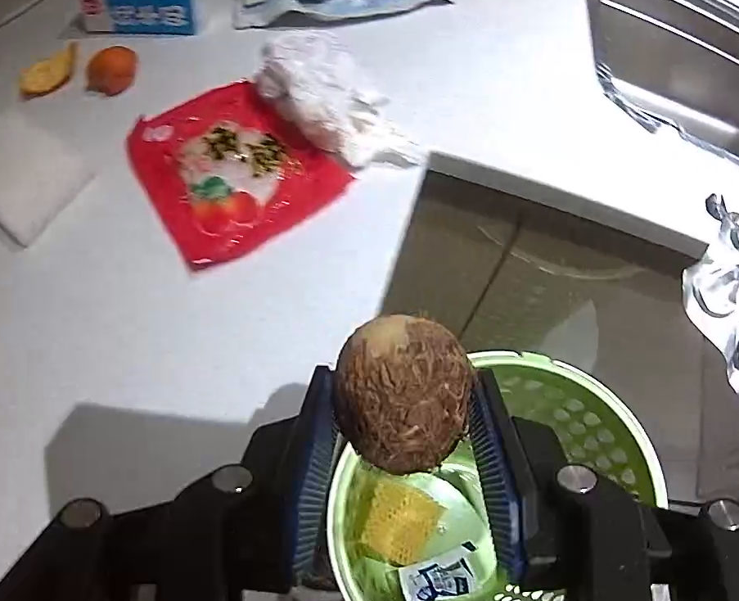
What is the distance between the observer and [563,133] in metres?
0.295

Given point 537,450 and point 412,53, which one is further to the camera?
point 412,53

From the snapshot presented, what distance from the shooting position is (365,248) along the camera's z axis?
0.243 m

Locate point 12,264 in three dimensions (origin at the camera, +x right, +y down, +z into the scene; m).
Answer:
(-0.196, -0.016, 0.226)

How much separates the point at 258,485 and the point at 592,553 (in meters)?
0.054

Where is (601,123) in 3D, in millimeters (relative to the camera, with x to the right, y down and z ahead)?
(159, -120, 305)

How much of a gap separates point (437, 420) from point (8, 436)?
20.5 cm

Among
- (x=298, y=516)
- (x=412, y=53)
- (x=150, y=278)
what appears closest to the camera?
(x=298, y=516)

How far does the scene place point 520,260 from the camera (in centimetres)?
35.8

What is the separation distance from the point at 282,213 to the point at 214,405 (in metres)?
0.100

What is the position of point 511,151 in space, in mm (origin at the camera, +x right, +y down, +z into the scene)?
(84, -89, 283)

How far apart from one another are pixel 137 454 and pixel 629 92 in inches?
29.46

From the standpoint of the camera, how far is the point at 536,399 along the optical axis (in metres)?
0.423

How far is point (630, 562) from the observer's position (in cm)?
5.8

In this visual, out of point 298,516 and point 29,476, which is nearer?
point 298,516

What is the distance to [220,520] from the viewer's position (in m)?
0.072

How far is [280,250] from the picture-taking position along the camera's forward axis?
0.785 ft

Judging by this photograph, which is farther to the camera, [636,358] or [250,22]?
[636,358]

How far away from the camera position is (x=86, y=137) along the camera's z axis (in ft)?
0.884

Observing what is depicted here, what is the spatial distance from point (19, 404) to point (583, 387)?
1.267 ft

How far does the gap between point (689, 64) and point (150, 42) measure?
69.7cm

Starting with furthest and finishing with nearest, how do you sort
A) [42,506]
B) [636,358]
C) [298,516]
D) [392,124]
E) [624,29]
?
1. [624,29]
2. [636,358]
3. [392,124]
4. [42,506]
5. [298,516]

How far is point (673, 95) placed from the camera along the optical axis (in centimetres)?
61.9
